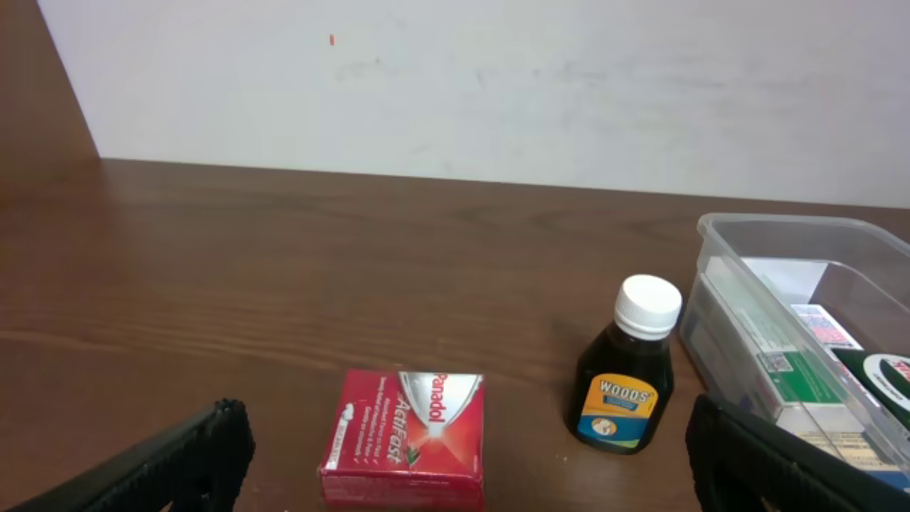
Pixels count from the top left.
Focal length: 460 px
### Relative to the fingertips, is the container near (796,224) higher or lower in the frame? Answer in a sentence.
The container near (796,224) is higher in the frame.

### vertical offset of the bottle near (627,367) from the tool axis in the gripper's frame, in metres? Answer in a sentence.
The up/down offset of the bottle near (627,367) from the tool axis, in gripper coordinates, is 0.087 m down.

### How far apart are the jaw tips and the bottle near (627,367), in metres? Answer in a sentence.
Measured at the fingertips, my distance to the bottle near (627,367) is 0.176 m.

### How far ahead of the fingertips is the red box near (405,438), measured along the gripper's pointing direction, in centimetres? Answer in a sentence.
The gripper's remaining advance to be level with the red box near (405,438) is 10.9 cm.

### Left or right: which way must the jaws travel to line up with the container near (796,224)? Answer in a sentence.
To reach the container near (796,224), the hand has to go right.

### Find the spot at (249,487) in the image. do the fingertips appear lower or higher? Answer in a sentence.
The fingertips are higher in the image.

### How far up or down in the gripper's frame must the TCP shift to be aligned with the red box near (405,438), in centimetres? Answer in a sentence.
In the gripper's own frame, the vertical correction needed to align with the red box near (405,438) is 12.4 cm down.

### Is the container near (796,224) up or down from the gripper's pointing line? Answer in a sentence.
For pointing at the container near (796,224), the required vertical shift in gripper coordinates is down.

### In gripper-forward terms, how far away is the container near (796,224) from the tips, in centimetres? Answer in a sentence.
Along the tool axis, the container near (796,224) sits beyond the tool tip by 24.2 cm.

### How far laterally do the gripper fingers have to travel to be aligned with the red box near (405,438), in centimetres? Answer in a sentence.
The lateral offset of the red box near (405,438) from the gripper fingertips is 2.8 cm left.

